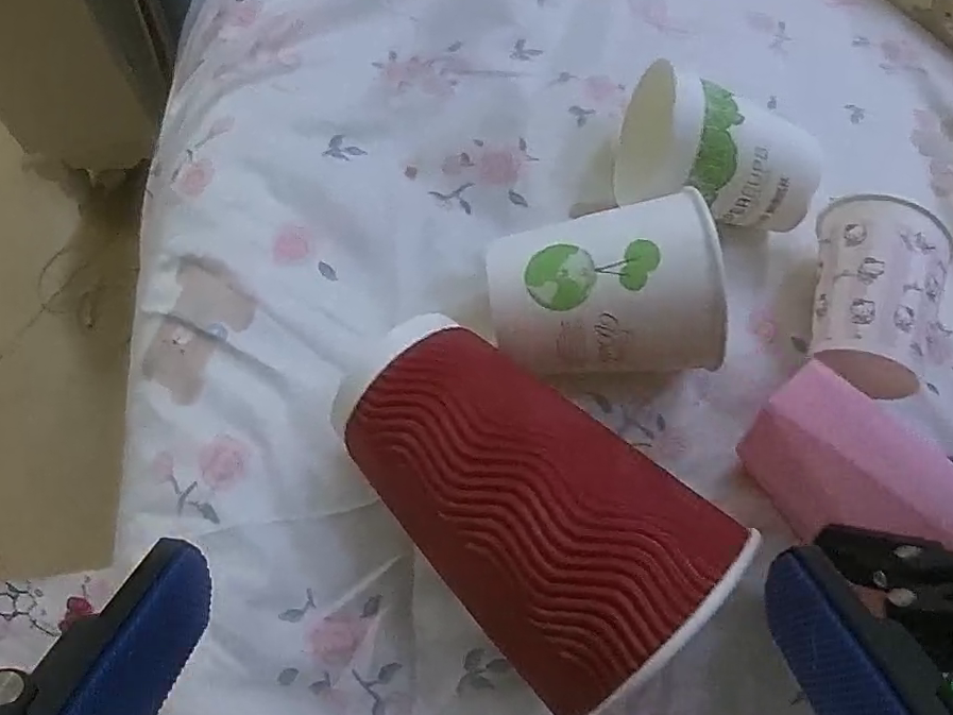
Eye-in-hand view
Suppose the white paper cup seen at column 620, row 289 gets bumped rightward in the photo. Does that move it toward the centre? no
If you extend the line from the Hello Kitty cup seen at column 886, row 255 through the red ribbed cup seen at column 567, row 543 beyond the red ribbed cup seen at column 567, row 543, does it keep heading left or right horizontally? left
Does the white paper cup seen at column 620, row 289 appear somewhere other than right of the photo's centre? no
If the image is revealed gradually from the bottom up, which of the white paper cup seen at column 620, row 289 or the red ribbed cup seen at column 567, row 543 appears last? the white paper cup
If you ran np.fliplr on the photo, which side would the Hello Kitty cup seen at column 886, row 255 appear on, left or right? left
